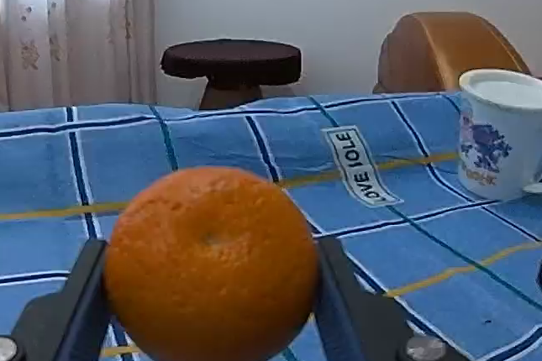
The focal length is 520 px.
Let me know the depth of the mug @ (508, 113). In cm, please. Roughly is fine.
It's 37 centimetres away.

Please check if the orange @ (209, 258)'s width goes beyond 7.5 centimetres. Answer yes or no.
No

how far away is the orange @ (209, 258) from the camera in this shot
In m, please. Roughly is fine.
Its depth is about 0.09 metres.

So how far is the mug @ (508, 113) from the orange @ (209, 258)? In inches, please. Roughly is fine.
About 14 inches.

